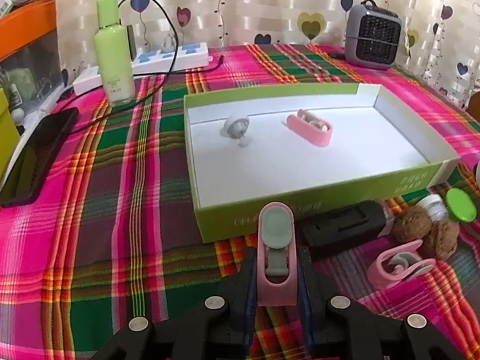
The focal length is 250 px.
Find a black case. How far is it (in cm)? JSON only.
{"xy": [343, 228], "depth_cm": 15.0}
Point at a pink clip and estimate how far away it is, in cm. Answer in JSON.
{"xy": [310, 126], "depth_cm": 23.0}
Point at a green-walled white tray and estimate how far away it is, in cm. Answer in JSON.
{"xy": [418, 181], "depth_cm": 19.1}
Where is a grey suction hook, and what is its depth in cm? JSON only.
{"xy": [237, 128], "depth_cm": 22.1}
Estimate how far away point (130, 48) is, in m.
0.32
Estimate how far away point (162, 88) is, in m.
0.31
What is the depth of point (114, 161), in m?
0.20
